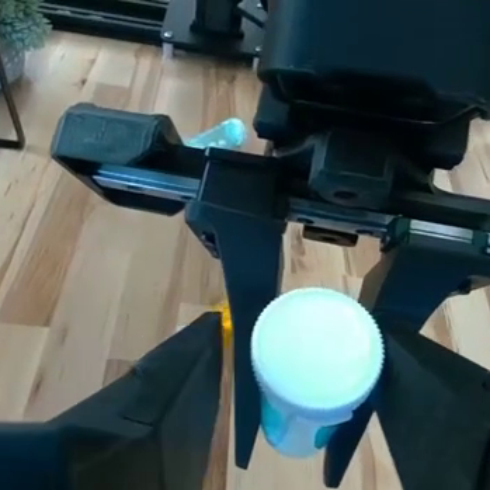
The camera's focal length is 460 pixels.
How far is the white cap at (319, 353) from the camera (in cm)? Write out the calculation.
True span ≈ 2.7 cm
Endpoints: (259, 319), (374, 384)
Apparent span = √((374 - 259)² + (384 - 319)²) = 132 px
Distance from the camera = focal length · true span / apparent span = 460 · 2.7 / 132 = 9.4 cm
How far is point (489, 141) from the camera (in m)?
0.545
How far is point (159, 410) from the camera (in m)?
0.061
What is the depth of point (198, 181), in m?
0.149
